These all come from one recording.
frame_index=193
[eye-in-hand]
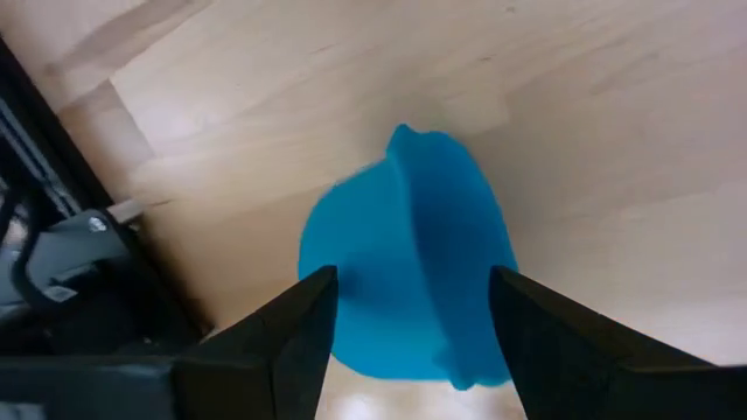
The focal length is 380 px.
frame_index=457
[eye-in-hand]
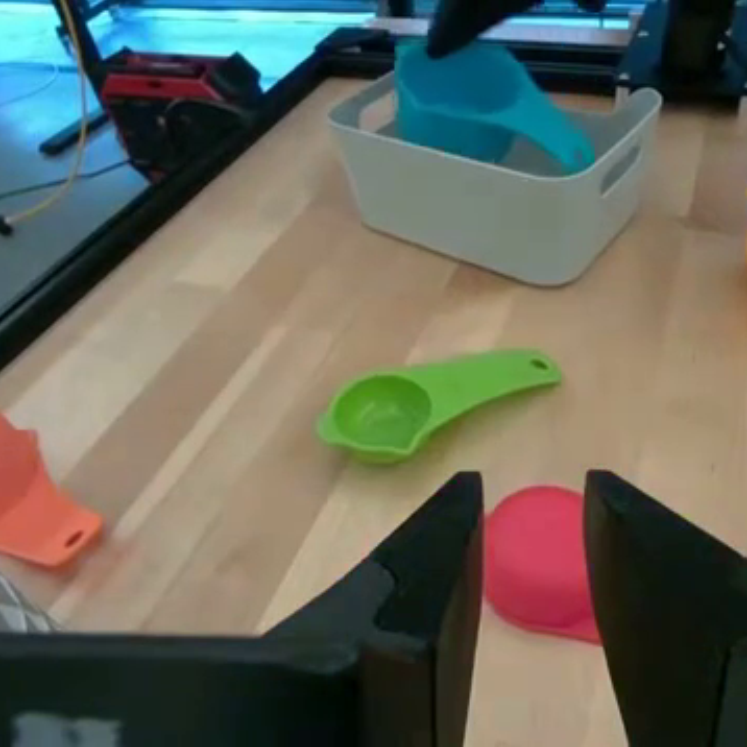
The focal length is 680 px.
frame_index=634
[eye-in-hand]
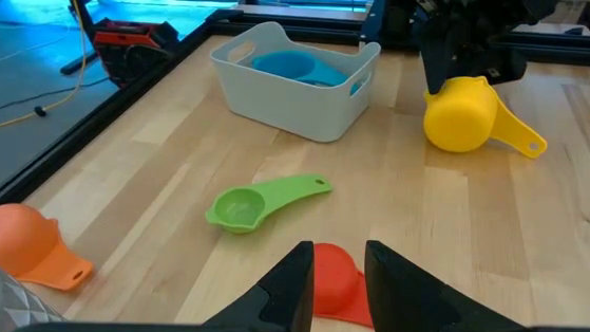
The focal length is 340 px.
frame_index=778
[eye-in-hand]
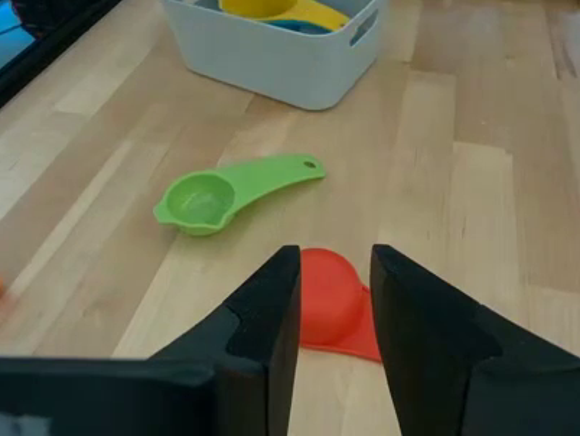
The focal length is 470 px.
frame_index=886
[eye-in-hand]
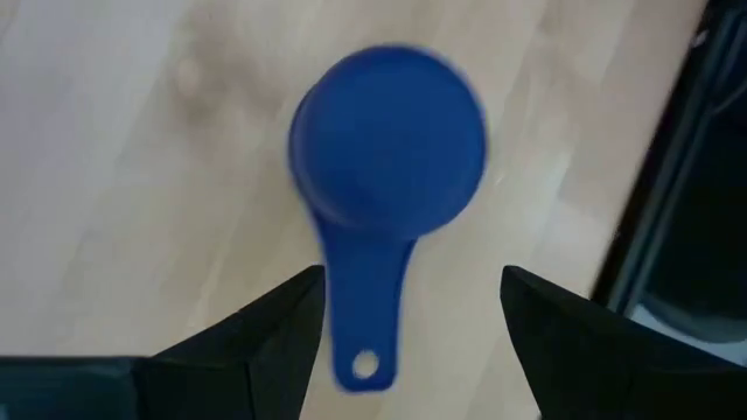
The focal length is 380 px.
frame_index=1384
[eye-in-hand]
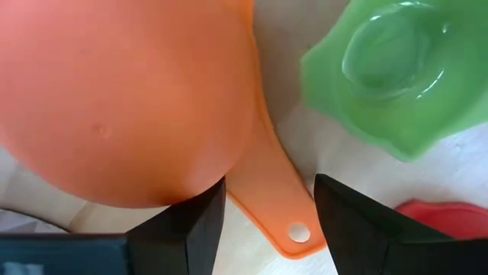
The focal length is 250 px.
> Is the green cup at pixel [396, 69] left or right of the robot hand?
Right.
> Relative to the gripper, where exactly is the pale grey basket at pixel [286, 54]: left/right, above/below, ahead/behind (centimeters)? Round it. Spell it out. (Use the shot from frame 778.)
Left by one centimetre / up by two centimetres / forward by thirty-one centimetres.
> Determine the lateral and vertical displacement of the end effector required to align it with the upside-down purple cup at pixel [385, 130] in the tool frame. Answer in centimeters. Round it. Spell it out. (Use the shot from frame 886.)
Left by one centimetre / up by four centimetres.
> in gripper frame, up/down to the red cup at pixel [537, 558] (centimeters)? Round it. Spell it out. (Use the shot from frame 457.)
Down by ten centimetres.
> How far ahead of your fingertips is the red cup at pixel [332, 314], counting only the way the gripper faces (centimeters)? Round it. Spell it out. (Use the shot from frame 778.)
Thirteen centimetres.
